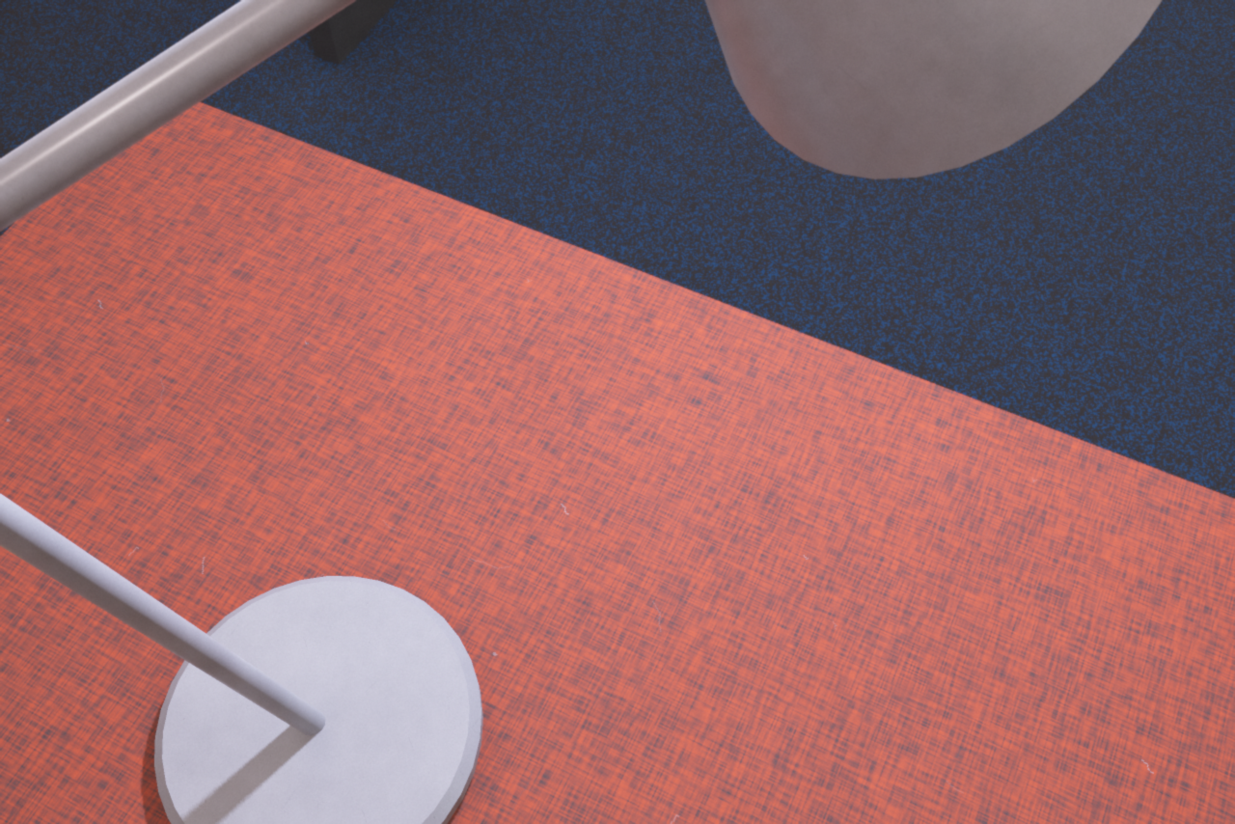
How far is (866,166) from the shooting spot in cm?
31.4

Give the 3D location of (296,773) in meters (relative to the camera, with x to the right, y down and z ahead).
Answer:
(-0.141, 0.159, 0.538)

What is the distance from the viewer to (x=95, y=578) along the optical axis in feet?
1.250

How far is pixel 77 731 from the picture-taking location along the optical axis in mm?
566

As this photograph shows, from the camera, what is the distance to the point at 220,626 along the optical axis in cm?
57.5

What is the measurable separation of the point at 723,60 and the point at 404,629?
1486 millimetres

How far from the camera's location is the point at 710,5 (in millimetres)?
311

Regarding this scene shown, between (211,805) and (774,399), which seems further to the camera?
(774,399)

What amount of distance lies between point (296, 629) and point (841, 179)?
134.3 cm

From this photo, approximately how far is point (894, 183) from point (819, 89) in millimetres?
1514

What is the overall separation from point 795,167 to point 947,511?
121.2cm

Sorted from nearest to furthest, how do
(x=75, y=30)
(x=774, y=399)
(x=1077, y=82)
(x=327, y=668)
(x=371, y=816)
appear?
(x=1077, y=82), (x=371, y=816), (x=327, y=668), (x=774, y=399), (x=75, y=30)

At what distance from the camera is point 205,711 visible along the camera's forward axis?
0.552 m

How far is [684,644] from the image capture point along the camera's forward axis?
1.932 ft

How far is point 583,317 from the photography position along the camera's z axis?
694 mm

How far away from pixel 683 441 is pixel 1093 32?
15.67 inches

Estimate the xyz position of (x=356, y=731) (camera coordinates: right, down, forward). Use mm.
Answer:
(-117, 143, 547)

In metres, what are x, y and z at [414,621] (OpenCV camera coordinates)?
(-0.096, 0.099, 0.576)

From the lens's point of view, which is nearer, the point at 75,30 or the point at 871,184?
the point at 871,184

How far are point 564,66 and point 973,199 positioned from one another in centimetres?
64.5

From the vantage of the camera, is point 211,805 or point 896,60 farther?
point 211,805

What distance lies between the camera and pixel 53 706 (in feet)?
1.877

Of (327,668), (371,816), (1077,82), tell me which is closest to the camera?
(1077,82)
